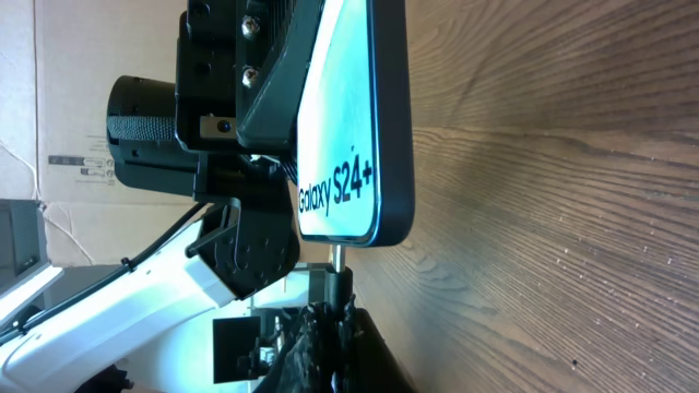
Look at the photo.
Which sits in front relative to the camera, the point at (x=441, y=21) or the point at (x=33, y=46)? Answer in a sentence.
Between the point at (x=33, y=46) and the point at (x=441, y=21), the nearer to the camera turns out to be the point at (x=441, y=21).

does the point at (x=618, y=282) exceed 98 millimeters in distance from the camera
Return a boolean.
True

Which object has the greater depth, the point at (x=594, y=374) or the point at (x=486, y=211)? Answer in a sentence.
Checking the point at (x=594, y=374) against the point at (x=486, y=211), the farther from the camera turns out to be the point at (x=486, y=211).

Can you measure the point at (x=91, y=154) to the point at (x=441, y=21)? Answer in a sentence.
In the real scene, the point at (x=91, y=154) and the point at (x=441, y=21) are separated by 800 millimeters, point to point.

